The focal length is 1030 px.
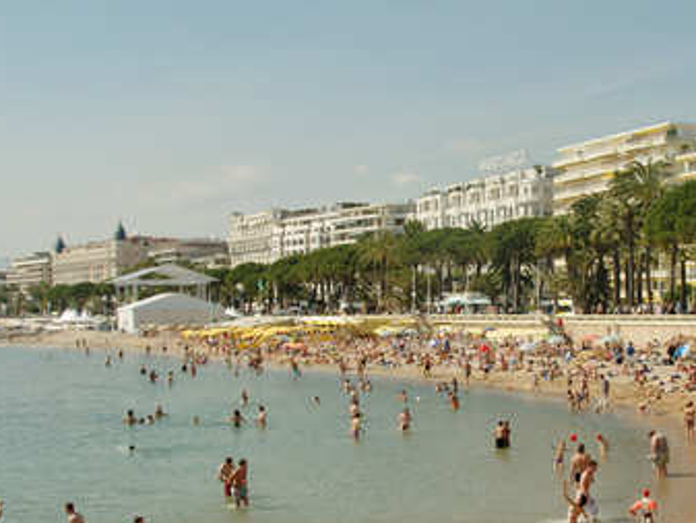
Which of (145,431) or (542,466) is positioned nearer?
(542,466)

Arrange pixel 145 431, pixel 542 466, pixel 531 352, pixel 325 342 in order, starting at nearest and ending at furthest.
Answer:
1. pixel 542 466
2. pixel 145 431
3. pixel 531 352
4. pixel 325 342

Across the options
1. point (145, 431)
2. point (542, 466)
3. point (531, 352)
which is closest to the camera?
point (542, 466)

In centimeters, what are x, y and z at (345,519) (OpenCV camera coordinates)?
(-3, 507, 2011)

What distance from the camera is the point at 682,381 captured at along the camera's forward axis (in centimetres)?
3953

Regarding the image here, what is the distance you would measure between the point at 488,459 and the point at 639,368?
19.0 metres

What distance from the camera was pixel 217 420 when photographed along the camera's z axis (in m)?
40.0

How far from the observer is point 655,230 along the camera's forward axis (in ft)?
203

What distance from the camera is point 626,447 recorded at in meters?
28.2

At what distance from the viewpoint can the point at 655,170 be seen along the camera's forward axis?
7037 centimetres

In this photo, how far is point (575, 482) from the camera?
70.1 ft

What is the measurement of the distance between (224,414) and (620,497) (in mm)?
23683

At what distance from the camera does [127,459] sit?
99.8 ft

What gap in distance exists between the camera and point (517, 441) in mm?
30372

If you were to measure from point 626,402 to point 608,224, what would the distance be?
3187 cm

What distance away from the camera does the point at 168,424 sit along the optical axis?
128 ft

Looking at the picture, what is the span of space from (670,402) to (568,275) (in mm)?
42324

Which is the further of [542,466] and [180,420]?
[180,420]

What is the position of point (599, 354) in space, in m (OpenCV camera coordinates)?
(12.95, 4.79, 52.10)

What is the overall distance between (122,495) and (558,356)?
3391 centimetres

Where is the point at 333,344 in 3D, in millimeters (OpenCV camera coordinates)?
(-1004, 6057, 75196)

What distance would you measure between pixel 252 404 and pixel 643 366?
1726 centimetres
